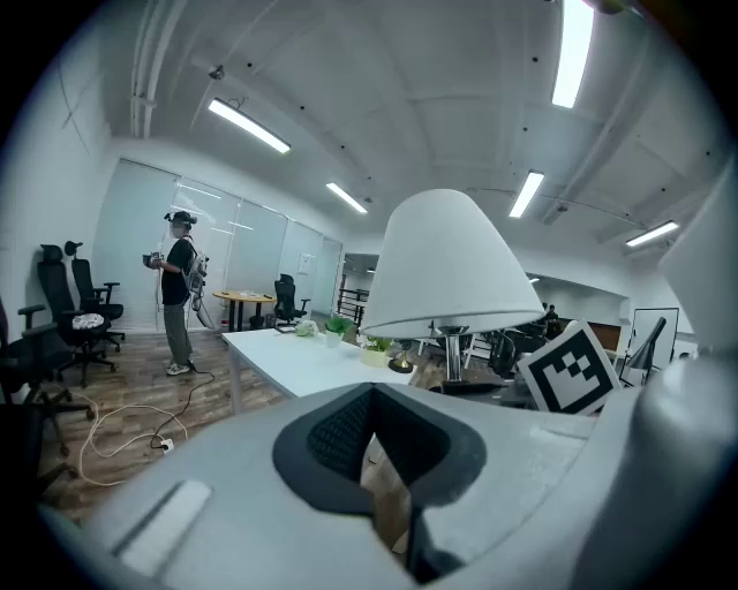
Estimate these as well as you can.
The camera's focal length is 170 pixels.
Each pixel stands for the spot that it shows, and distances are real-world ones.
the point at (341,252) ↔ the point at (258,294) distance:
3.09 metres.
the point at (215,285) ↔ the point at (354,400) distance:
3.44 metres.
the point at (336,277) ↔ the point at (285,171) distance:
3.09 metres.
